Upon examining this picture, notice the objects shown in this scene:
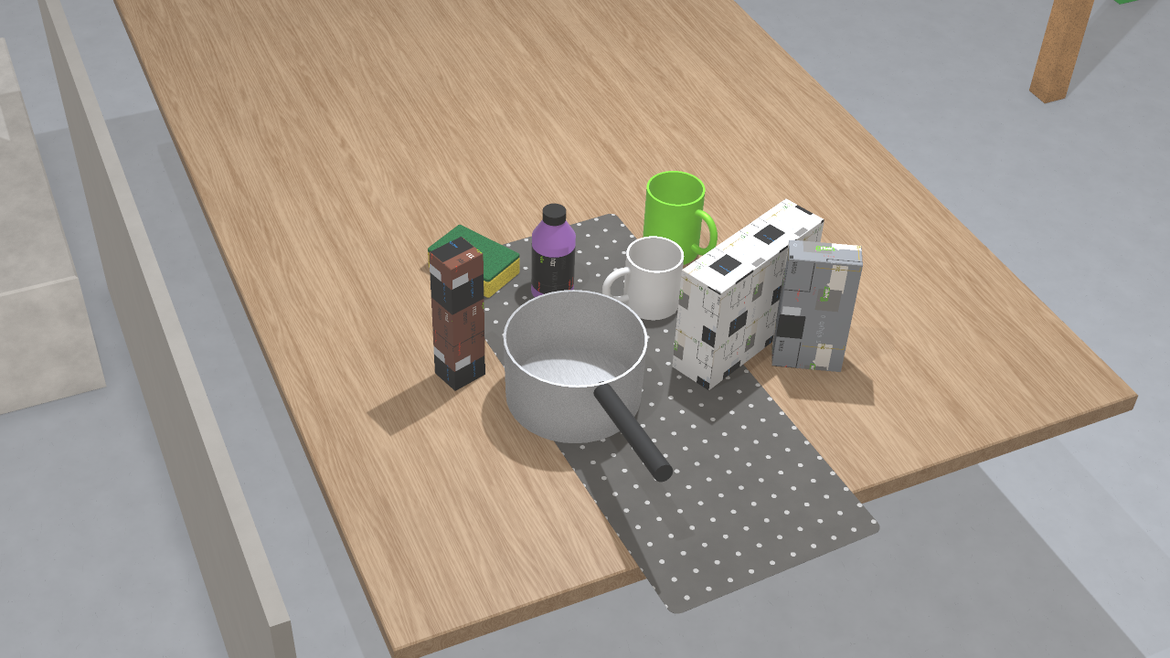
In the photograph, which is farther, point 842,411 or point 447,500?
point 842,411

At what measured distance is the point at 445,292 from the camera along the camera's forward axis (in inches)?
66.53

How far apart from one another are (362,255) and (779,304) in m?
0.57

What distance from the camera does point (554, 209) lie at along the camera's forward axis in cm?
184.4

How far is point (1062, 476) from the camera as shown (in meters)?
2.58

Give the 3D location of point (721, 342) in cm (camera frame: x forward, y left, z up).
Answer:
(175.8, -16.4, -1.6)

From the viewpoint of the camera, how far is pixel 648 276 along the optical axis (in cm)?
184.5

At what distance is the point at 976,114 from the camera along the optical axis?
343.4 cm

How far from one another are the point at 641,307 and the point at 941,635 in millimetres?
836

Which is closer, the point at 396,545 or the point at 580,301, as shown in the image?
the point at 396,545

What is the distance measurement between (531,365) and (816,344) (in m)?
0.35

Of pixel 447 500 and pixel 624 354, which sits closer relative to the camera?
pixel 447 500

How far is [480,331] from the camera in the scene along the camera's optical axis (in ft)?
5.75

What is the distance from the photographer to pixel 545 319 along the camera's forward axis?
1802 mm

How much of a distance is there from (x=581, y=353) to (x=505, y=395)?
0.12 m

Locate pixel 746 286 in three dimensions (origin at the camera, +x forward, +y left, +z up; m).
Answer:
(1.734, -0.191, 0.050)

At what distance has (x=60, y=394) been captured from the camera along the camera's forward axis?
263.5 centimetres
